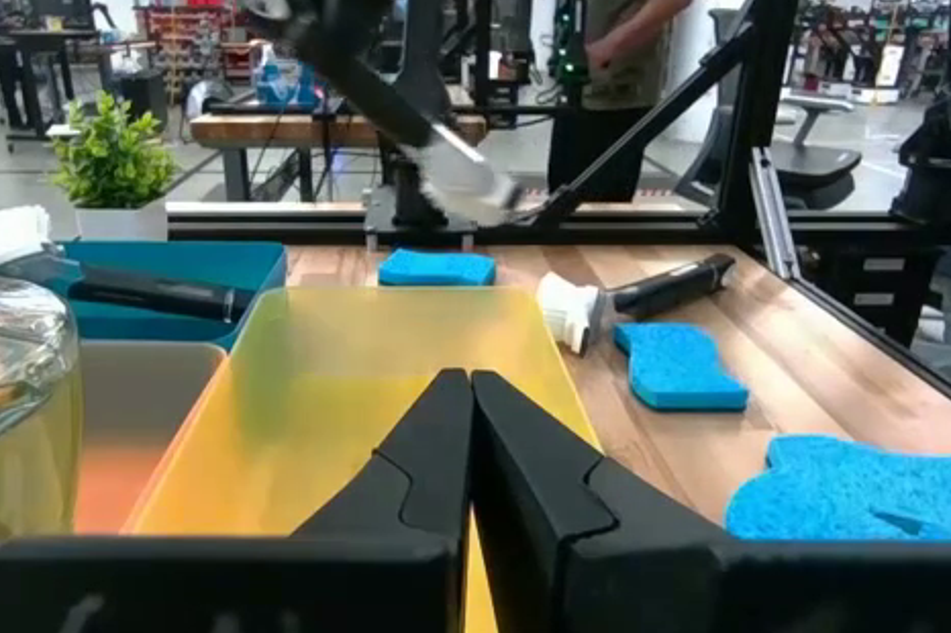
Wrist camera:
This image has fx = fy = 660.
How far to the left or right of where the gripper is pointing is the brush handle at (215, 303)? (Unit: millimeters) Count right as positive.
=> -160
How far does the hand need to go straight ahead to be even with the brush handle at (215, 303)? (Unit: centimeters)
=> 35.6
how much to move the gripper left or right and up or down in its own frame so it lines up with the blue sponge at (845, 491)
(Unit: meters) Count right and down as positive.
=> [0.220, 0.166]
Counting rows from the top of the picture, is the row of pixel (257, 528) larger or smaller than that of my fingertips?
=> larger
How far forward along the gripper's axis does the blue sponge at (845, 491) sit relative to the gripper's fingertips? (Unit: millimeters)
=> 199
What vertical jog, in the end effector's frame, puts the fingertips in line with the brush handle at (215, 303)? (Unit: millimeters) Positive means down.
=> 118
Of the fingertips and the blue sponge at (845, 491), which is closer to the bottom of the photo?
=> the blue sponge at (845, 491)
